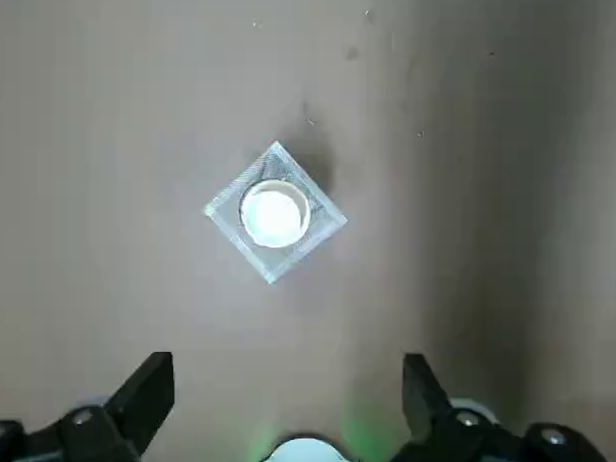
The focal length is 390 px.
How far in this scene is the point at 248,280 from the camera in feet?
2.077

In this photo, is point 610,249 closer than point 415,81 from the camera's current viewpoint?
No

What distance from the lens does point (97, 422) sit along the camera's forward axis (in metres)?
0.095

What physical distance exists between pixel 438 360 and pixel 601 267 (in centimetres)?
29.4

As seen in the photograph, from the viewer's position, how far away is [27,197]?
0.617 meters

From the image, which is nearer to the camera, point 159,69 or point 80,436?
point 80,436

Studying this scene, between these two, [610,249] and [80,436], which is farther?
[610,249]

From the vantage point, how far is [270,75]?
0.552 meters

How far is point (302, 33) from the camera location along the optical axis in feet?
1.761

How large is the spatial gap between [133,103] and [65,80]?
0.104m

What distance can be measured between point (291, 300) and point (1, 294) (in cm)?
49.9

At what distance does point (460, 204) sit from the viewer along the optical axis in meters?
0.585

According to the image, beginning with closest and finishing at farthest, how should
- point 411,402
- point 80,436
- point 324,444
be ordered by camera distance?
point 80,436 < point 411,402 < point 324,444

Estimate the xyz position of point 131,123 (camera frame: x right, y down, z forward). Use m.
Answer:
(-0.263, -0.160, 0.580)

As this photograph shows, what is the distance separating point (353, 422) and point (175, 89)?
627 millimetres

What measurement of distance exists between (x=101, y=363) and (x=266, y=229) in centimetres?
45.5

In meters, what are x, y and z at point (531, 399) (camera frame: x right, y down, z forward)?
(0.388, 0.293, 0.664)

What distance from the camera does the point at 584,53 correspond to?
20.65 inches

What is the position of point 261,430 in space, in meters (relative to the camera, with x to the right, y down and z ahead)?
(-0.084, 0.365, 0.707)

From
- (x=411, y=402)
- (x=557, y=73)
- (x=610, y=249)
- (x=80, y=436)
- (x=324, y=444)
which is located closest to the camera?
(x=80, y=436)

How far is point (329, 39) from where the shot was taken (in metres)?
0.537

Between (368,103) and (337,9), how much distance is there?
131mm

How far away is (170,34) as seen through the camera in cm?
54.6
